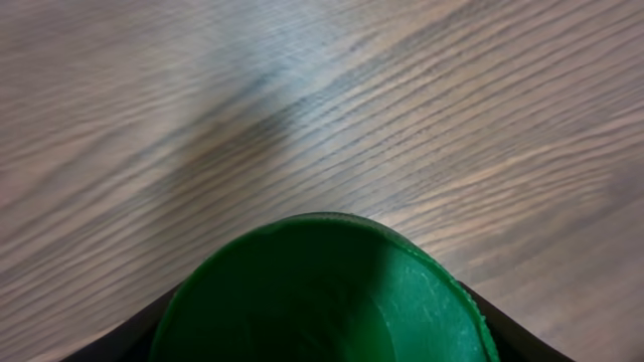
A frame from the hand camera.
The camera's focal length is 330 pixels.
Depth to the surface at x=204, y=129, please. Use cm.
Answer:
Its depth is about 20.9 cm.
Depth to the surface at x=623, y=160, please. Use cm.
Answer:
Its depth is about 26.7 cm.
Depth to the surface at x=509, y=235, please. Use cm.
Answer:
Its depth is about 26.3 cm.
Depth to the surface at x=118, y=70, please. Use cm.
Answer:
Its depth is about 19.4 cm.
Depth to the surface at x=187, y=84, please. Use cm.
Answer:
Its depth is about 20.2 cm.
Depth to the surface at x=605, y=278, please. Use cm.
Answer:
Its depth is about 28.7 cm.
